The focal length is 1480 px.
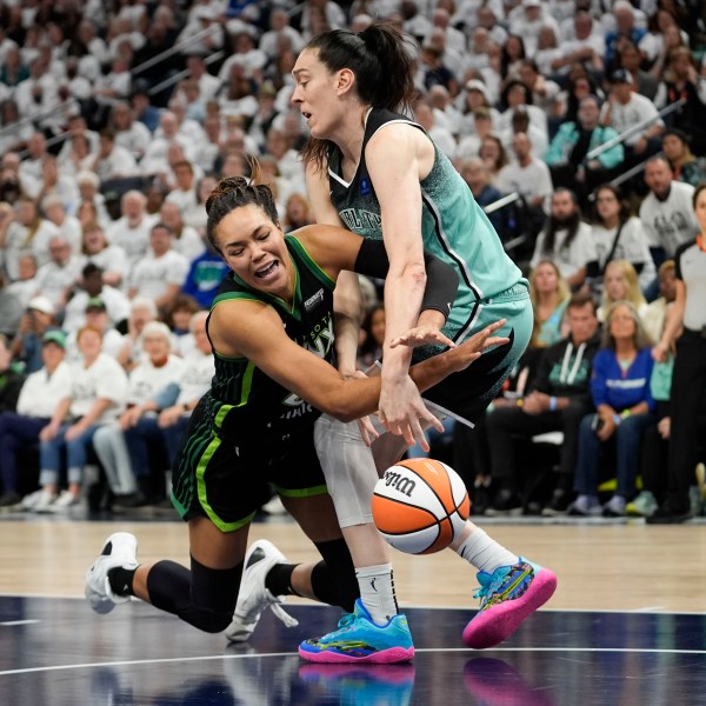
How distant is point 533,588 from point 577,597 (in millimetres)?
1560

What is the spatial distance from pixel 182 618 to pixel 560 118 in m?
9.52

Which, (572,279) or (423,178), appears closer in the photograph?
(423,178)

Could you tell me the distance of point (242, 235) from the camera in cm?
416

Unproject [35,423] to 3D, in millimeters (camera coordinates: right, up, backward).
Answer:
(-2638, -582, -12352)

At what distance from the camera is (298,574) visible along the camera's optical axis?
4.77 metres

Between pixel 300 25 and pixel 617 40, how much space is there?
531cm

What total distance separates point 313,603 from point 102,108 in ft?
42.5

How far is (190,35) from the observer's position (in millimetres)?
18656

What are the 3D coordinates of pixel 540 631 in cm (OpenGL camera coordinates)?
(61, -91, -483)

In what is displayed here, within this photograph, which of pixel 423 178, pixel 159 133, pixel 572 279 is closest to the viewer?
pixel 423 178

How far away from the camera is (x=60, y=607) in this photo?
571 cm

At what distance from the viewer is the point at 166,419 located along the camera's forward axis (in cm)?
1146

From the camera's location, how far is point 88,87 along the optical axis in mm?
18516

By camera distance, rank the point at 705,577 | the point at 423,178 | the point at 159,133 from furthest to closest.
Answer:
the point at 159,133, the point at 705,577, the point at 423,178

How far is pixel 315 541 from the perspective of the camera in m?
4.65

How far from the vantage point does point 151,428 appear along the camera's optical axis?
11758 millimetres

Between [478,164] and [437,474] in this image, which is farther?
[478,164]

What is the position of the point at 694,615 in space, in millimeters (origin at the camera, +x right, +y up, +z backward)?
(1178, -906, -5117)

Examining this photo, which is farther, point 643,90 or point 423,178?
point 643,90

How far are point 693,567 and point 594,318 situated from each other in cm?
370

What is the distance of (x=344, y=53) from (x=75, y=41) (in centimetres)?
1557

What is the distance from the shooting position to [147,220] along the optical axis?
47.3 feet
